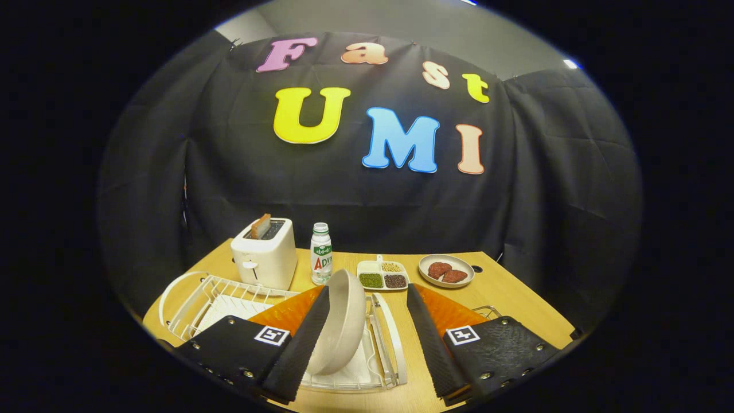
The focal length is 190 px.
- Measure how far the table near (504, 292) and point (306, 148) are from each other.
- 65.3 centimeters
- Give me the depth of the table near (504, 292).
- Roughly 33.1 centimeters.
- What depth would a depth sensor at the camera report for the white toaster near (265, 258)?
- About 26.7 centimeters.
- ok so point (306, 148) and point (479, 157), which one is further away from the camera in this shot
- I think point (479, 157).
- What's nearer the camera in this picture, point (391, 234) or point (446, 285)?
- Point (446, 285), it seems.
